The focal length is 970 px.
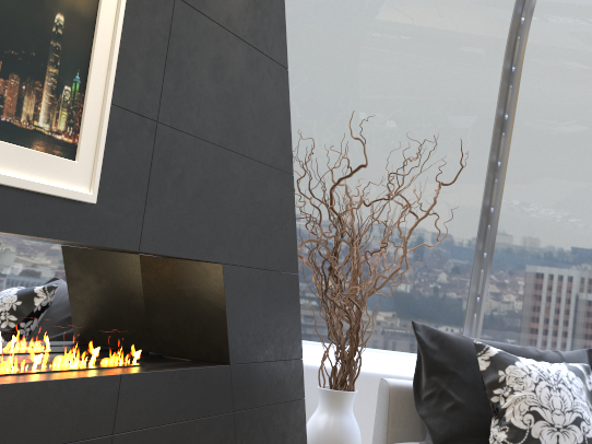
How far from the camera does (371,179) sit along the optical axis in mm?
6190

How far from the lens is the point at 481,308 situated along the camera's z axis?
19.8 feet

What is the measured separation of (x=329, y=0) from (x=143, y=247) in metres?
3.10

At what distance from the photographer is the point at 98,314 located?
3.74 meters

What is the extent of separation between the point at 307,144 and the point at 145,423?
3.08m

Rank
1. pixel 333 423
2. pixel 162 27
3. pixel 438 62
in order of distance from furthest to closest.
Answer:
pixel 438 62, pixel 333 423, pixel 162 27

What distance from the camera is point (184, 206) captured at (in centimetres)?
350

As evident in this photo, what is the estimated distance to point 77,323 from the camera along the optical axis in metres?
3.62

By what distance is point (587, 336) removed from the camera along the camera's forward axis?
20.7 ft

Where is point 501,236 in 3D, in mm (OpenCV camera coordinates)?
(1334, 96, 6201)

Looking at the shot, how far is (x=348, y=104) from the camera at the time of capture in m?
6.09

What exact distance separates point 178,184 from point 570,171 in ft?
11.2

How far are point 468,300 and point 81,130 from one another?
3.93m

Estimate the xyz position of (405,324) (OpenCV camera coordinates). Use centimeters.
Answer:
(73, 67, 639)

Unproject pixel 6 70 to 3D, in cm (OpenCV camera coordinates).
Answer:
(-75, -39, 256)

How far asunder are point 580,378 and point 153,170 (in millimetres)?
2373

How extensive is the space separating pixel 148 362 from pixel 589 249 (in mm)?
3505

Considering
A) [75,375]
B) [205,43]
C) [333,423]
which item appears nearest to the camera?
[75,375]

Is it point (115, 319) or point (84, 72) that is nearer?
point (84, 72)

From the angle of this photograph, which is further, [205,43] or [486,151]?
[486,151]

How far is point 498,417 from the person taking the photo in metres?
4.30

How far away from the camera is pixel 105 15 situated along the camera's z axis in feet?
9.59

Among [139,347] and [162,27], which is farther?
[139,347]
